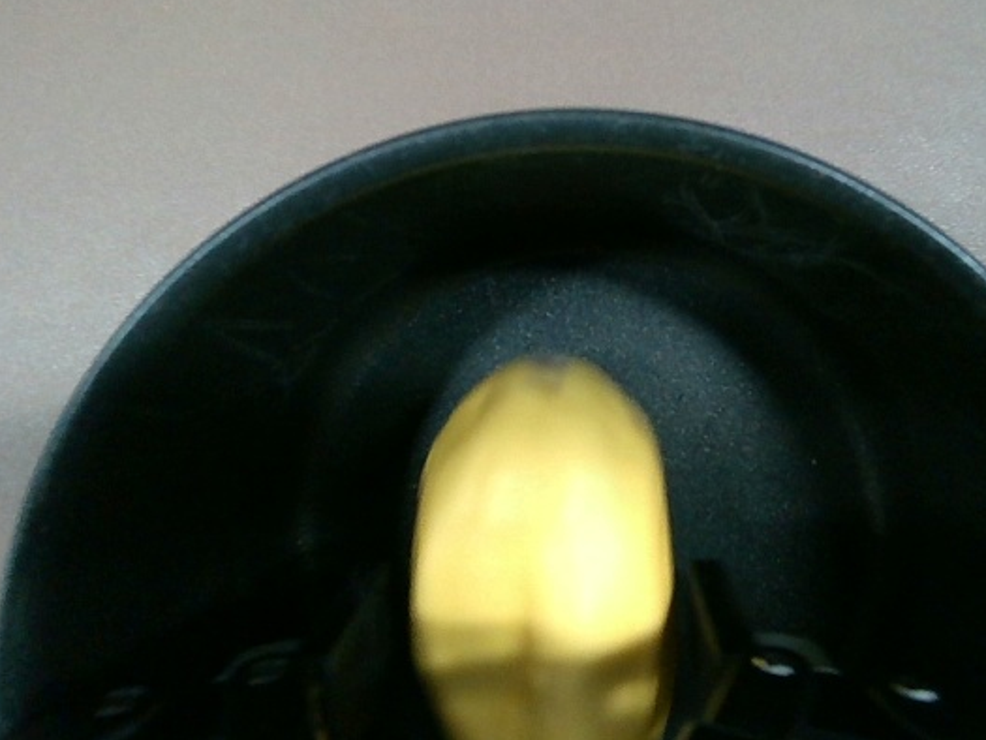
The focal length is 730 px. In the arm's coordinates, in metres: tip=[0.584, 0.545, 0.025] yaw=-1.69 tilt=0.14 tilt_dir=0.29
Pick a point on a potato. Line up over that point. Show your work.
Potato: at (538, 530)
Going straight down, the gripper lands at: (540, 590)
Gap right in the picture: about 0.003 m
Gap up in the picture: about 0.024 m
Picture right, in the arm's axes = (cos(yaw), sin(yaw)) = (cos(-1.69), sin(-1.69)) = (-0.119, -0.993)
Picture up, in the arm's axes = (-sin(yaw), cos(yaw)) = (0.993, -0.119)
Move = gap right * picture right + gap up * picture up = 0.003 * (-0.119, -0.993) + 0.024 * (0.993, -0.119) = (0.023, -0.006) m
New position = tip + move = (0.584, 0.545) + (0.023, -0.006) = (0.607, 0.539) m
Length of the move = sqrt(0.023^2 + (-0.006)^2) = 0.024 m
Lined up to begin with (within 0.02 m)? 0.024 >= 0.02, so no
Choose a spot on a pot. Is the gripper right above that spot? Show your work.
Pot: at (847, 344)
Going straight down, the gripper lands at: (540, 590)
Gap right in the picture: about 0.070 m
Gap up in the picture: about 0.055 m
Picture right, in the arm's axes = (cos(yaw), sin(yaw)) = (cos(-1.69), sin(-1.69)) = (-0.119, -0.993)
Picture up, in the arm's axes = (-sin(yaw), cos(yaw)) = (0.993, -0.119)
Move = gap right * picture right + gap up * picture up = 0.070 * (-0.119, -0.993) + 0.055 * (0.993, -0.119) = (0.046, -0.076) m
New position = tip + move = (0.584, 0.545) + (0.046, -0.076) = (0.630, 0.469) m
Length of the move = sqrt(0.046^2 + (-0.076)^2) = 0.089 m
Lined up (within 0.02 m)? 0.089 >= 0.02, so no
